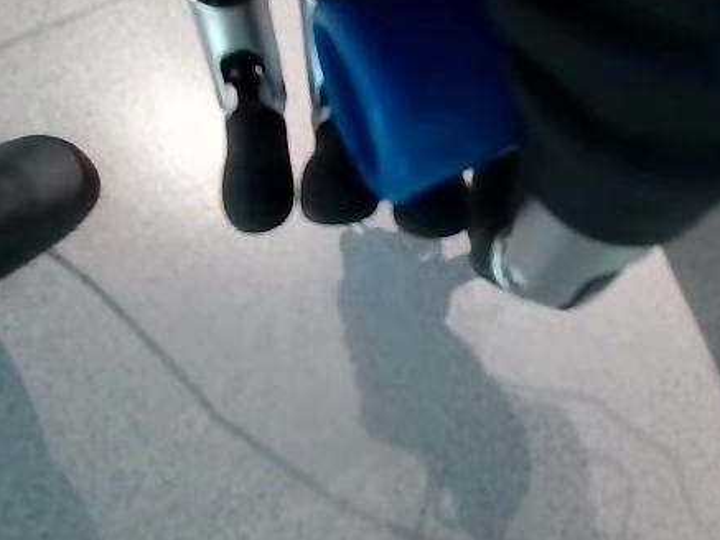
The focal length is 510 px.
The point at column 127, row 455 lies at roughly 15 inches from the camera.
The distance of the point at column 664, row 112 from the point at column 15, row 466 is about 18 inches.
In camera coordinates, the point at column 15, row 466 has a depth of 15 inches.
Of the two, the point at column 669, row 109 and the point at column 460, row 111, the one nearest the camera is the point at column 669, row 109.
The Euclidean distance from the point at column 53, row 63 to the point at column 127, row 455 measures 12 inches.
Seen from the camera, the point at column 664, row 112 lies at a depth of 3 inches.
